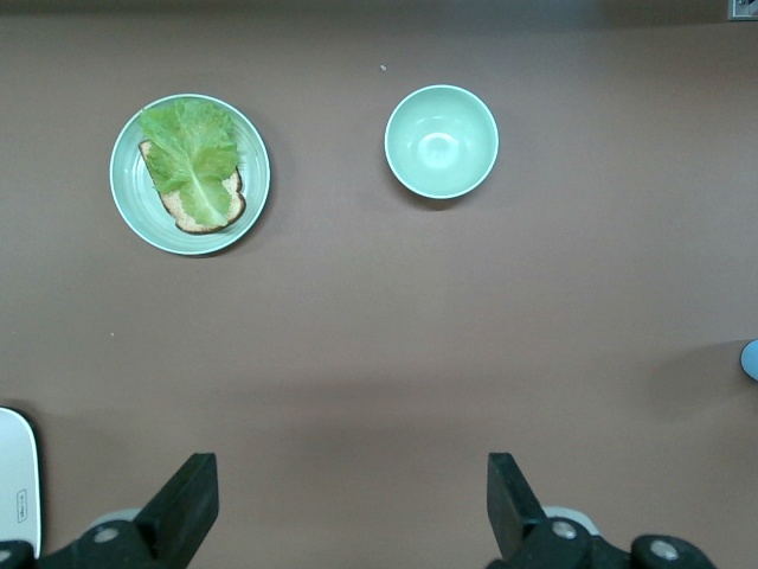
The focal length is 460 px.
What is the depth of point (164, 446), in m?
0.606
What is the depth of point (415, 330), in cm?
60.5
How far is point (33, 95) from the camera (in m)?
0.590
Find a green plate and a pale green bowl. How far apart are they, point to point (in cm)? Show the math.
Green plate: at (143, 212), depth ≈ 58.1 cm
Pale green bowl: at (441, 135), depth ≈ 58.4 cm
Difference across the image ≈ 39.1 cm
Depth difference = 58.4 - 58.1 = 0.3 cm
Distance = sqrt(difference across the image^2 + depth difference^2) = sqrt(39.1^2 + 0.3^2) = 39.1 cm
